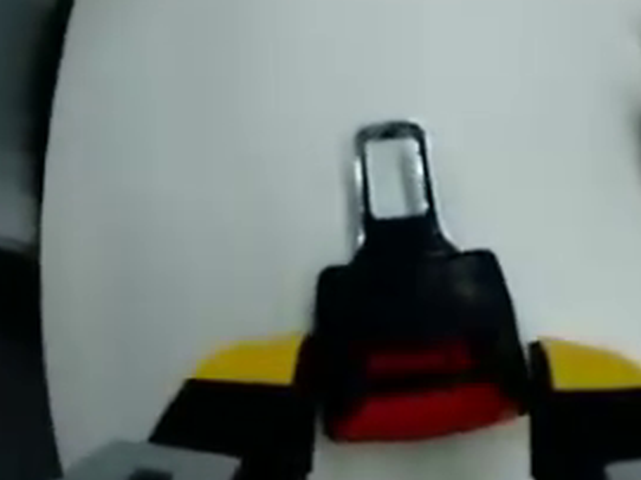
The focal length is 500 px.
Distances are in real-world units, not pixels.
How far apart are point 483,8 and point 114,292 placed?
165mm

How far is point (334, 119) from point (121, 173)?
7.7 centimetres

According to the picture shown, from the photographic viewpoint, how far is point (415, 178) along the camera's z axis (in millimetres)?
151

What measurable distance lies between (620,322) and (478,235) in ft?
0.172

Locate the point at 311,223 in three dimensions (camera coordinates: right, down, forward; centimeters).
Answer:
(-0.3, -0.5, 15.2)

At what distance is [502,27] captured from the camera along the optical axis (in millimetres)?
161

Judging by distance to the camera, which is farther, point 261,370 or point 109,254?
point 109,254

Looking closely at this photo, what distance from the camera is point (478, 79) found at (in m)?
0.157

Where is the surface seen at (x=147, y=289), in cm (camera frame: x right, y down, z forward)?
(-5.5, 1.8, 15.4)

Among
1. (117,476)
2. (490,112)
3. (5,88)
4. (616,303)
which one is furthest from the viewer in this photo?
(5,88)

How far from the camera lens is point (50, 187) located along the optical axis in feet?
0.554

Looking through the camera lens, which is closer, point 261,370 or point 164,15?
point 261,370

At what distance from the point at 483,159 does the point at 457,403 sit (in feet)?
0.255

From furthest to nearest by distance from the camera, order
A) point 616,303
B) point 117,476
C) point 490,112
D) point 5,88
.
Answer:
point 5,88 → point 490,112 → point 616,303 → point 117,476

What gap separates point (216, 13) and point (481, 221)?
0.418ft

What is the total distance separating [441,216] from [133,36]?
14.0cm

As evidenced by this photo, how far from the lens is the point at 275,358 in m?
0.104

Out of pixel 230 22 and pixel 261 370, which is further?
pixel 230 22

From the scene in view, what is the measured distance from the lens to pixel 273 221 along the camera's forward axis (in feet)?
0.505

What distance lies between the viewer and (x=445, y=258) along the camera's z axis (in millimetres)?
126

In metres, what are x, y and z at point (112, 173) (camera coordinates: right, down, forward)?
(-0.074, -0.020, 0.166)

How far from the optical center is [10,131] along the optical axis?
0.570ft

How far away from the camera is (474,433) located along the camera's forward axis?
0.130 m
